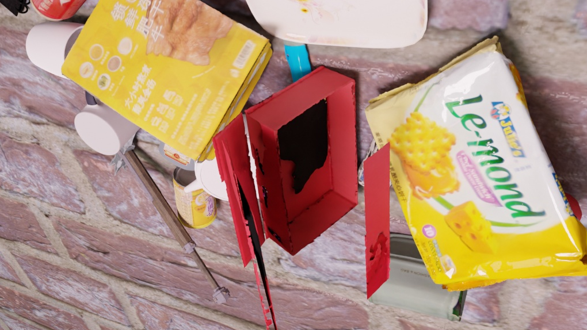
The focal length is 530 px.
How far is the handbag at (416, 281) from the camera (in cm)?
72.5
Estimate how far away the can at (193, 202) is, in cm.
86.6
